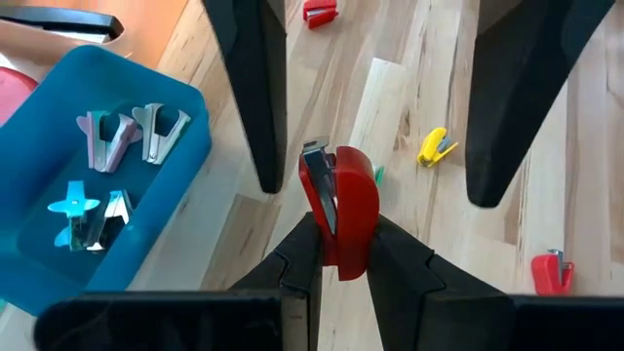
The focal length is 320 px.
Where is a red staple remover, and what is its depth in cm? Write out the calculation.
Pixel: (336, 175)
Edge pixels: (314, 214), (378, 197)
Size in pixels = sqrt((378 - 314)^2 + (214 - 197)^2) = 66 px
True size ≈ 1.9 cm
Distance = focal length * true size / size in pixels = 320 * 1.9 / 66 = 9.2 cm
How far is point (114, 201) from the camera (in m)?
0.27
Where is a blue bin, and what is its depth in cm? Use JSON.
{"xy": [94, 82], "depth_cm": 28.8}
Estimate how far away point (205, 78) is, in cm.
33.4
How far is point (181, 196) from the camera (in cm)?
29.0
